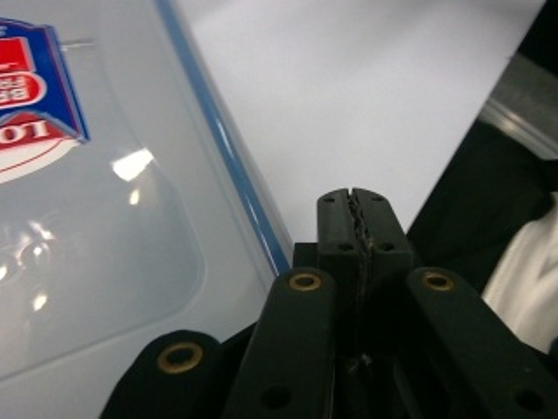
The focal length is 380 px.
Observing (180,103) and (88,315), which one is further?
(180,103)

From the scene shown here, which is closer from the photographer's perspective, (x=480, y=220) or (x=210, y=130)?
(x=210, y=130)

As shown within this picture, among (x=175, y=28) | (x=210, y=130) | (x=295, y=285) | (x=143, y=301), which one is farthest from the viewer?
(x=175, y=28)

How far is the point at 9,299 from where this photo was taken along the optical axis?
14.5 cm

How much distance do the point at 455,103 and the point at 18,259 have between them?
242 millimetres

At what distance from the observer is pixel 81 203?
0.164 m

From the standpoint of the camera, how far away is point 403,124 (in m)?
0.217

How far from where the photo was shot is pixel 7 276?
14.9 cm

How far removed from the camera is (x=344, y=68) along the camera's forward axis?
0.230m

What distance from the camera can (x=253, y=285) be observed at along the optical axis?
0.161 m

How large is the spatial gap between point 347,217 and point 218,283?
8.2 centimetres

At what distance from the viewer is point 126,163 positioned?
0.178 m

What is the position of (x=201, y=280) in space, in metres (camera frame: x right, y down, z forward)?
(-0.031, 0.029, 0.158)

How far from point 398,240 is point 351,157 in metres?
0.123

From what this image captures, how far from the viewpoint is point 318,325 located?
0.198 ft

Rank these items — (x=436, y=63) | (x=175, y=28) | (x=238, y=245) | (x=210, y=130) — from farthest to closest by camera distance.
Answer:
1. (x=436, y=63)
2. (x=175, y=28)
3. (x=210, y=130)
4. (x=238, y=245)

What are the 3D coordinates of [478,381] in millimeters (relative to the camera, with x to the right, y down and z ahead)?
(26, 23, 48)

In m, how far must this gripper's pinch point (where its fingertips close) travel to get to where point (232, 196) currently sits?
0.079

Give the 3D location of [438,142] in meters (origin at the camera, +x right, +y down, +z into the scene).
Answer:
(0.094, -0.040, 0.215)

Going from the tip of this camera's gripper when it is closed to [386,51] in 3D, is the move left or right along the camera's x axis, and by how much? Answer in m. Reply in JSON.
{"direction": "right", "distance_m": 0.051}

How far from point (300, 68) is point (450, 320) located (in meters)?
0.193

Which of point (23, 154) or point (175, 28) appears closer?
point (23, 154)

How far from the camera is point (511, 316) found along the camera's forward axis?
20.9cm

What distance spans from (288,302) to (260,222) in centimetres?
10.8

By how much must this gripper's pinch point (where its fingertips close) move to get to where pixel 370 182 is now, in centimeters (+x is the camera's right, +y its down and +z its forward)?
(2.7, -2.2, 8.1)

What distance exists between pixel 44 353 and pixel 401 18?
0.928 ft

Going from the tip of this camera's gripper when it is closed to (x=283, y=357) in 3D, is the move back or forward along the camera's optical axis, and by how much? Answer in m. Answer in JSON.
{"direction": "back", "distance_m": 0.057}
